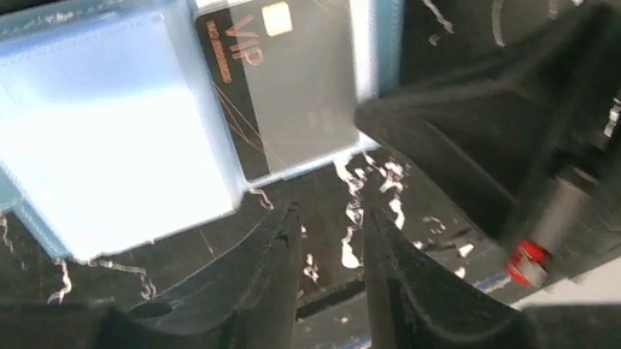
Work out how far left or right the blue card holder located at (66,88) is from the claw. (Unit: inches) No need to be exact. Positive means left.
3
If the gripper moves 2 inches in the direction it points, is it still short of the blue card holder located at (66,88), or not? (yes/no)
No.
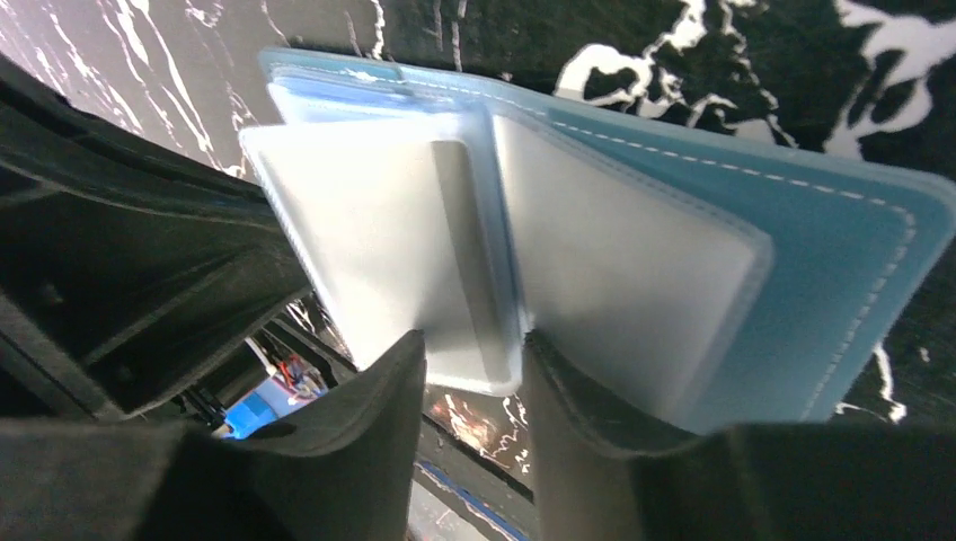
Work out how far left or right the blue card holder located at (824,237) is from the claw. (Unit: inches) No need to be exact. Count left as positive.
-2
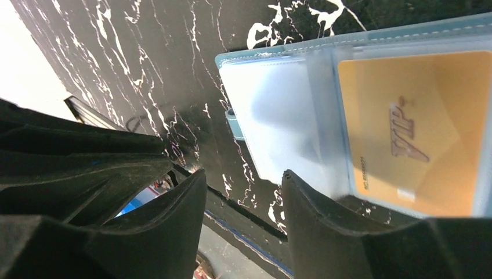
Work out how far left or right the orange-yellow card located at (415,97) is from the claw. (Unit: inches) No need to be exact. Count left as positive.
-3
